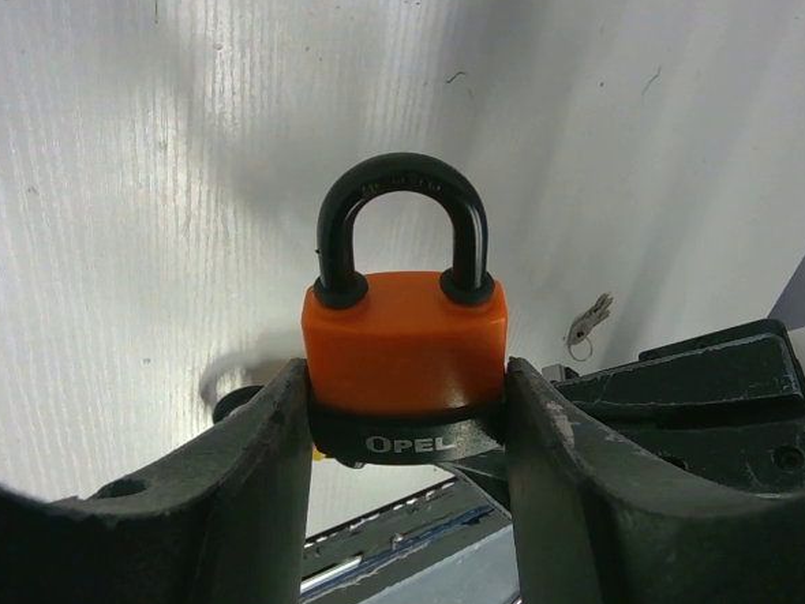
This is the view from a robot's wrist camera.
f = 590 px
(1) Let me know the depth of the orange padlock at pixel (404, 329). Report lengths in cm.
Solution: Approx. 11.5 cm.
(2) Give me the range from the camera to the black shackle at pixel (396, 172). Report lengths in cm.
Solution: Approx. 10.0 cm.
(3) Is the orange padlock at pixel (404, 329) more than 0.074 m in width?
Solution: Nope.
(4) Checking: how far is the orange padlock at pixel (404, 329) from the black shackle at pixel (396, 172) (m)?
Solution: Approx. 0.031 m.
